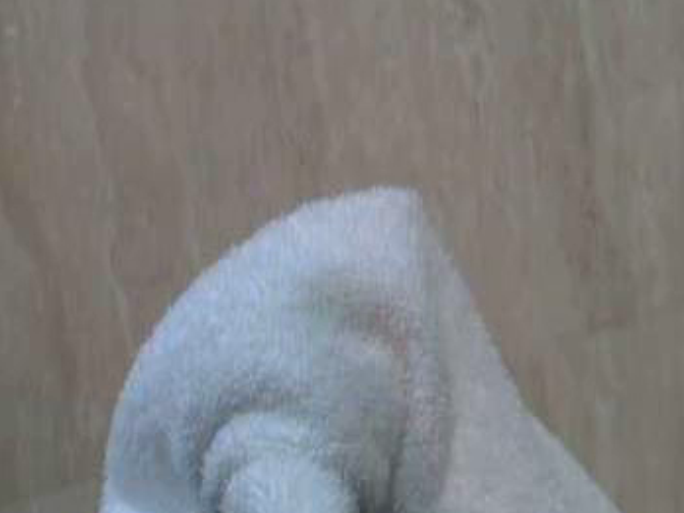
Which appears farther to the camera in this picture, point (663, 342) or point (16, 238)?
point (663, 342)

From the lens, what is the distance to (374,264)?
20.3cm

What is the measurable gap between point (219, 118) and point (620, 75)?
10.41 inches

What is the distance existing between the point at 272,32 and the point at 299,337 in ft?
0.818

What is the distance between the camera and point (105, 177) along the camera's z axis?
1.286ft

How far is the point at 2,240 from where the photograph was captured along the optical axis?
0.381 m

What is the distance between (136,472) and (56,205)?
0.230 meters

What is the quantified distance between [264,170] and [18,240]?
16.2 cm

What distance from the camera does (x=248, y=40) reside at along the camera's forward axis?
0.404 metres

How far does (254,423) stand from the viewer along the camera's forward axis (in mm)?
186

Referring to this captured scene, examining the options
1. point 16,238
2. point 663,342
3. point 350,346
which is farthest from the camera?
point 663,342

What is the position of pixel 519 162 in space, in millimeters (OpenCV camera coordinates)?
(116, -46, 446)

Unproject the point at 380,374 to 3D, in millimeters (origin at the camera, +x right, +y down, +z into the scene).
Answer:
(11, 27, 193)

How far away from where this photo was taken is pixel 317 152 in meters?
0.418

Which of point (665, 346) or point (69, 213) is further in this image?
point (665, 346)

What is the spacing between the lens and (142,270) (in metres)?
0.400

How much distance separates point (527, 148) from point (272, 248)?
0.928ft

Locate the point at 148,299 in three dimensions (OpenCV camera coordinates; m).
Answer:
(-0.127, 0.021, 0.402)

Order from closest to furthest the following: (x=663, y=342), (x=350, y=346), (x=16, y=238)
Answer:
(x=350, y=346)
(x=16, y=238)
(x=663, y=342)

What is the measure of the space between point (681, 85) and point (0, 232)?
0.451 metres

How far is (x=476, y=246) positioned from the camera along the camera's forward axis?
0.445m

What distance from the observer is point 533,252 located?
453mm
